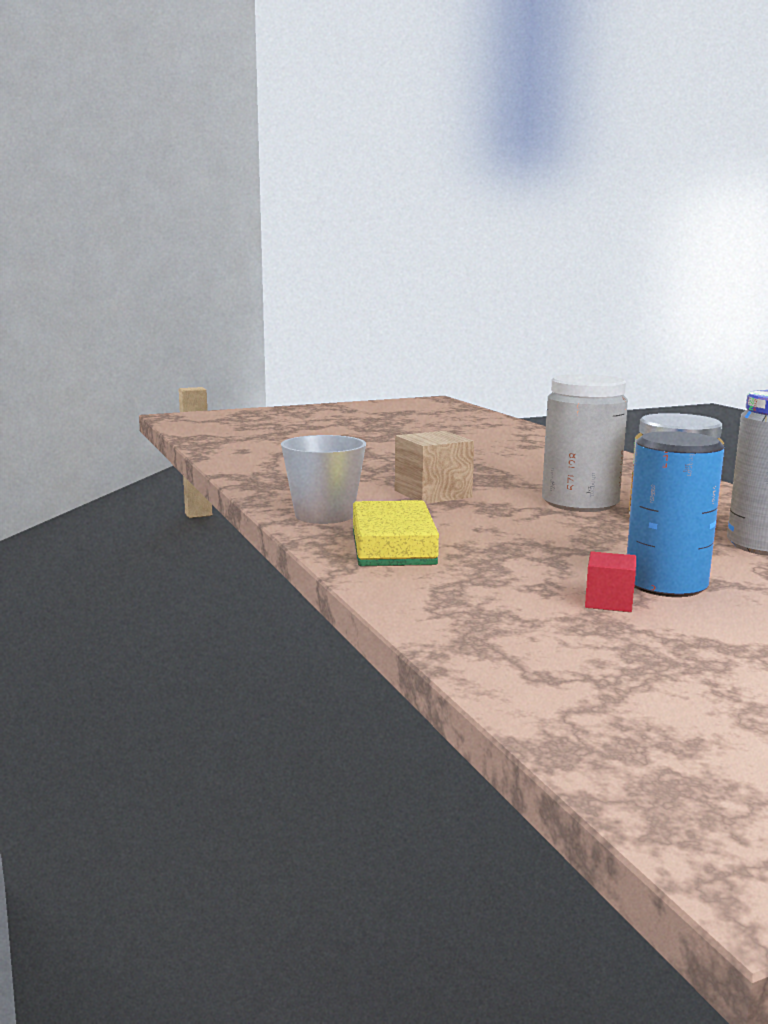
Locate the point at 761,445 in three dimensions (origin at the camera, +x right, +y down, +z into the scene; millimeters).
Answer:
(330, -58, 806)

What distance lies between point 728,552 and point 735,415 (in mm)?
5856

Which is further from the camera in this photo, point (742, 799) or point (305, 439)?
point (305, 439)

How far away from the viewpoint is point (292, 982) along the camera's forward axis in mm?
1412

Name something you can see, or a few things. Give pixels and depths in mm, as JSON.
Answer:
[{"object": "cube", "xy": [434, 466], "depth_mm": 982}, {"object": "can", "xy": [674, 511], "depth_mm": 706}]

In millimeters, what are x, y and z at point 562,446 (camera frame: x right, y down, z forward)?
(184, -67, 949)

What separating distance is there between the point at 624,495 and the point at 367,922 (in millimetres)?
919

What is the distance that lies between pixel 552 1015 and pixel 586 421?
3.068ft

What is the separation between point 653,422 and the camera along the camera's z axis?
35.02 inches

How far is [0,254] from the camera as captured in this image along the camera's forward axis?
336.5cm

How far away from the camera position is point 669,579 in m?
0.721

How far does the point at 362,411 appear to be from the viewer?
60.59 inches

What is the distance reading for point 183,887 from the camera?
1.619 metres

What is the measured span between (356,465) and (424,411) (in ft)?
2.151

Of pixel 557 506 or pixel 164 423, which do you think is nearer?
pixel 557 506

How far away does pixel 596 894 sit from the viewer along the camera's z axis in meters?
1.610

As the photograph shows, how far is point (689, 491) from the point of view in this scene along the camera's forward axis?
2.298 feet

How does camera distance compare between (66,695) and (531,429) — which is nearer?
(531,429)
